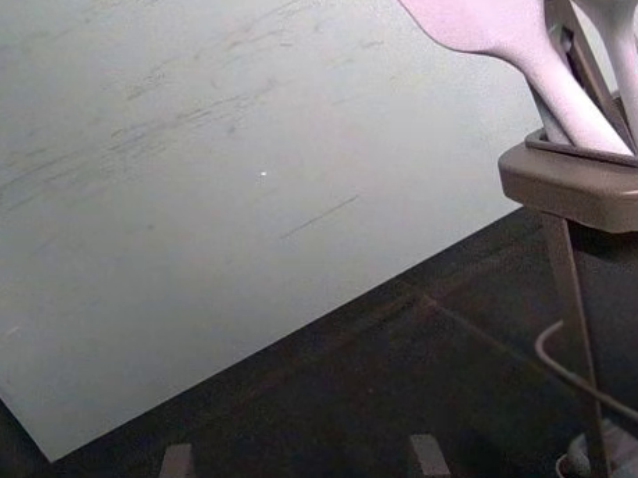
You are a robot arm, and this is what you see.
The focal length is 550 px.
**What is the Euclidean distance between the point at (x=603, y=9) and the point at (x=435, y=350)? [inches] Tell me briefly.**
Straight line: 10.3 in.

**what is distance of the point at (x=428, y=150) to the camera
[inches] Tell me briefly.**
Somewhere near 31.1 in.

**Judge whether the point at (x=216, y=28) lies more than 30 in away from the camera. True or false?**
false

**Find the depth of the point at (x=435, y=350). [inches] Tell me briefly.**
14.6 in, roughly.

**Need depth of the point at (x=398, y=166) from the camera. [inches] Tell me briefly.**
30.7 in.

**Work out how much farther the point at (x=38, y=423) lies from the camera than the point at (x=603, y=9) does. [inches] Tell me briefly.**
Looks like 21.4 in.

